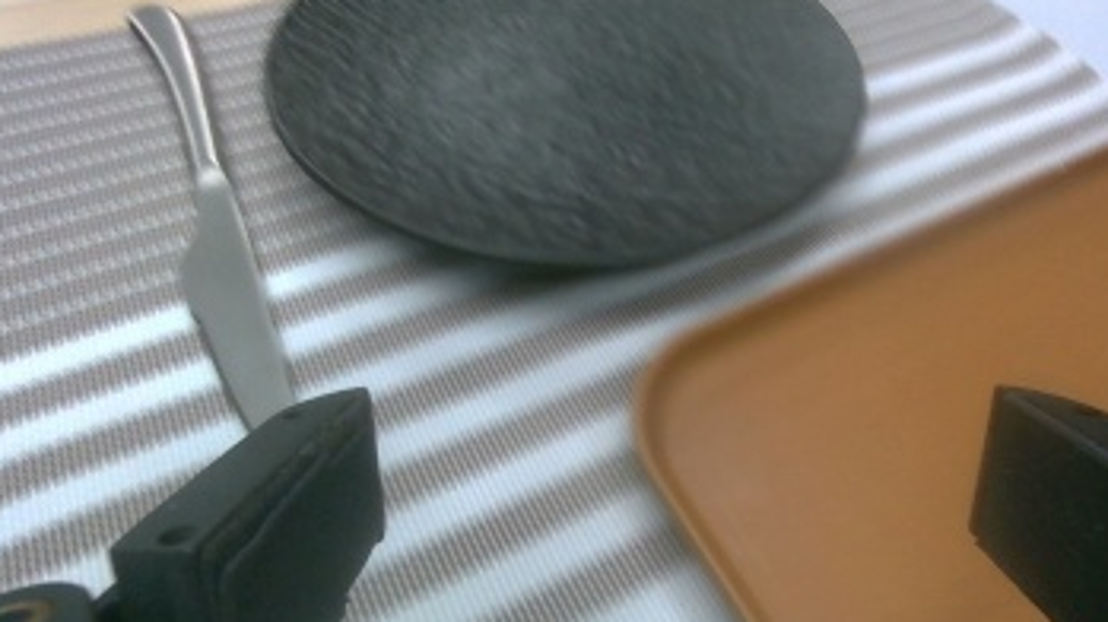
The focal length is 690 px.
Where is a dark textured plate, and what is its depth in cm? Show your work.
Pixel: (566, 128)
Edge pixels: (277, 130), (855, 130)
Span in the image = 855 - 277 = 578 px
Actual span ~ 18.6 cm
Distance = focal length * actual span / span in the image = 690 * 18.6 / 578 = 22.2 cm
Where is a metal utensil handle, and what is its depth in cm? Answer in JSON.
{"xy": [157, 26], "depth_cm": 26.6}
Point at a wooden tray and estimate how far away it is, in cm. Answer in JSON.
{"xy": [1093, 290], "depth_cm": 22.2}
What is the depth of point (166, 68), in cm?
25.4
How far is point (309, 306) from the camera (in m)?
0.199
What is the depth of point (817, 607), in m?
0.159
